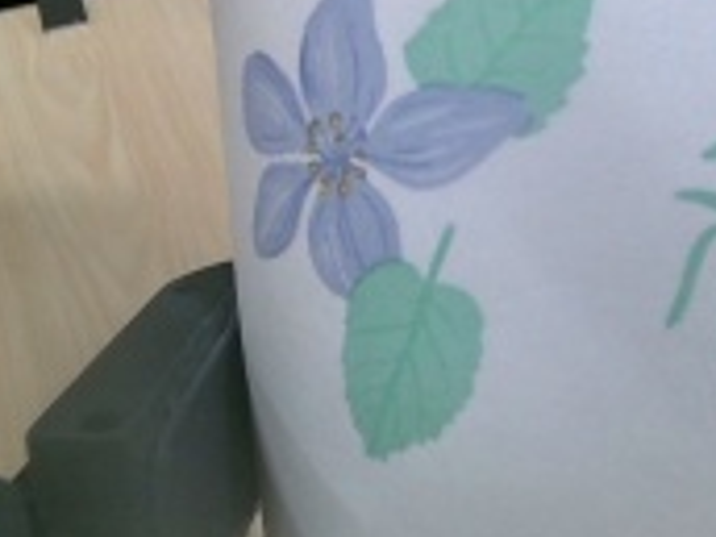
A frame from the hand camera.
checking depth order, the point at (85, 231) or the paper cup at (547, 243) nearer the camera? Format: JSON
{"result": "paper cup at (547, 243)"}
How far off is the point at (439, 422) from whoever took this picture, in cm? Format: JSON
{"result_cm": 6.9}
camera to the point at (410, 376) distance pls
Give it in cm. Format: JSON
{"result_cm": 7.0}
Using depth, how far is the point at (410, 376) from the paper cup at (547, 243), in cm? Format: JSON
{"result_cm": 1.5}
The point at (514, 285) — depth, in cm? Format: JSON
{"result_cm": 6.7}
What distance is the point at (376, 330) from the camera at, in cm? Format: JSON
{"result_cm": 7.1}
